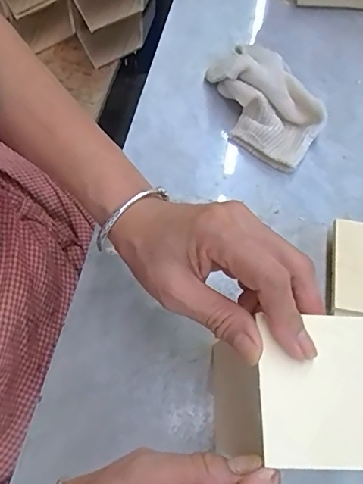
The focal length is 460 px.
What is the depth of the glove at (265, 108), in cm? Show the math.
Endpoints: (216, 60), (303, 158)
Real span ≈ 12.2 cm
Span in the image = √((303 - 216)² + (158 - 60)²) = 131 px
Distance = focal length × real span / span in the image = 460 × 12.2 / 131 = 42.8 cm
